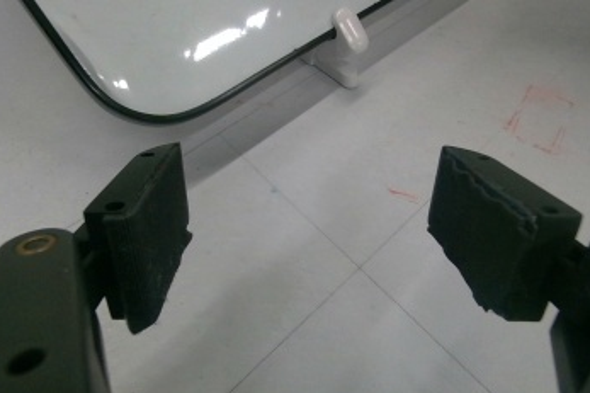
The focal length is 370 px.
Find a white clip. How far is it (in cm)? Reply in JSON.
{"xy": [330, 56], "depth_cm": 19.1}
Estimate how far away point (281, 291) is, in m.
0.14
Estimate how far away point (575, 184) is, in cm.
17.3
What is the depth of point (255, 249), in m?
0.15
